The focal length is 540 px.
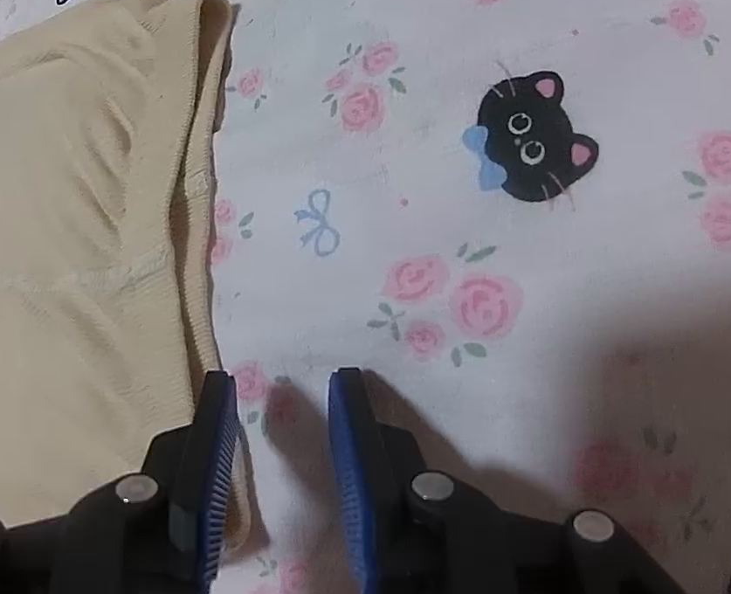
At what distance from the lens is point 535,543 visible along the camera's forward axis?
0.248 ft

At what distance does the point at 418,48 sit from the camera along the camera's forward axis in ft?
0.45

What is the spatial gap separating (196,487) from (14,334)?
0.16 m

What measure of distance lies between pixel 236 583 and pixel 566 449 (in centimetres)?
9.5

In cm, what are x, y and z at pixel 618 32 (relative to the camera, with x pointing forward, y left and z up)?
(11.1, -6.6, 6.2)

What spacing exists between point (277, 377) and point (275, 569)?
0.05m

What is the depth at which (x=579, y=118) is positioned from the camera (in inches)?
4.48

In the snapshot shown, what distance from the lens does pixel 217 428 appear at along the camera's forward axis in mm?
98

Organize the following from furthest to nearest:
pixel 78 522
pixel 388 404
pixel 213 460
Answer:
pixel 388 404 > pixel 213 460 > pixel 78 522

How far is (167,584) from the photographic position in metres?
0.07

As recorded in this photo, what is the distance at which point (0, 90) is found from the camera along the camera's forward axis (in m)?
0.25

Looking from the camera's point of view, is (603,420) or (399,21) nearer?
(603,420)

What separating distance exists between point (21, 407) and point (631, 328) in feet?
0.68

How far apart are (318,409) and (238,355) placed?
0.097 feet

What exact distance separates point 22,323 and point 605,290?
8.01 inches

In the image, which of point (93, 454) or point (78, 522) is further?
point (93, 454)

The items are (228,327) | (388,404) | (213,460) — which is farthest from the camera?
(228,327)

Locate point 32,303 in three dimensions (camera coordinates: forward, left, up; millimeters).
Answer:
(180, 128, -5)

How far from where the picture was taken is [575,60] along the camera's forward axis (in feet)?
0.38

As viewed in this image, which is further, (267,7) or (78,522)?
(267,7)

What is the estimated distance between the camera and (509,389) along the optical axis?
0.359 ft

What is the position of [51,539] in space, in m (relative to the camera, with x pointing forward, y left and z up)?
(0.068, 0.047, -0.040)

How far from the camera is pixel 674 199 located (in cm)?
10.0
